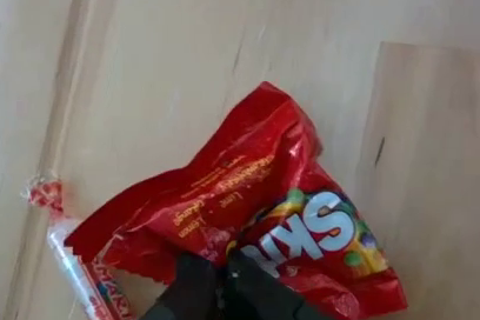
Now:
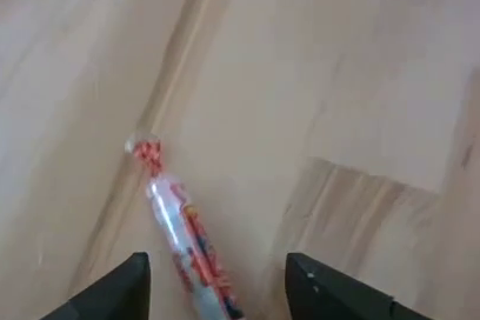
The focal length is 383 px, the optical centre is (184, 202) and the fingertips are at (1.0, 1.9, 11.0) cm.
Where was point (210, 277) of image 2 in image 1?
out of view
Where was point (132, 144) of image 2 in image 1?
[30, 191]
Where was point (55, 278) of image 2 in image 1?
out of view
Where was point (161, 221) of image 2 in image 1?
[65, 270]
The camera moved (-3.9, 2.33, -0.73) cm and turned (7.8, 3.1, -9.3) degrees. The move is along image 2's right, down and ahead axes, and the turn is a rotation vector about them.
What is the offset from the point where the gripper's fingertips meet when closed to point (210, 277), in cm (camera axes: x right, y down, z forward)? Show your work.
Match in image 1: out of view, so can't triangulate
Depth by eye ≈ 11.3 cm
Right of the camera = (x - centre x) * depth / focal length = (210 - 184) * 11.3 / 383 = 0.8 cm
Down from the camera = (y - centre y) * depth / focal length = (277 - 202) * 11.3 / 383 = 2.2 cm
From the fingertips = (right, down, depth) - fingertips = (0.8, 2.2, 11.3) - (1.0, 1.9, 11.0) = (-0.2, 0.3, 0.3) cm
Is that point where the fingertips would close? yes
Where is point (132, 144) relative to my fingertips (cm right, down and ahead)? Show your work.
Match in image 1: (30, 191)
Lens distortion: small
Corrected for the turn = (30, 191) rotated by (-7.8, -3.1, 9.3) degrees = (5, 216)
Parallax in x = 5 - 132 = -127 px
Pixels from centre = 5 - 184 = -179 px
Depth = (focal length * move right - pixels from centre * move ahead) / parallax = (383 * (-3.9) - (-179) * (-0.73)) / (-127) = (-1493.7 - 130.67) / (-127) = -1624.37 / (-127) = 12.8 cm
Right of the camera = (x - centre x) * depth / focal length = (132 - 184) * 12.8 / 383 = -1.7 cm
Down from the camera = (y - centre y) * depth / focal length = (144 - 202) * 12.8 / 383 = -1.9 cm
From the fingertips = (right, down, depth) - fingertips = (-1.7, -1.9, 12.8) - (1.0, 1.9, 11.0) = (-2.7, -3.8, 1.8) cm
Is that point where the fingertips would close? no
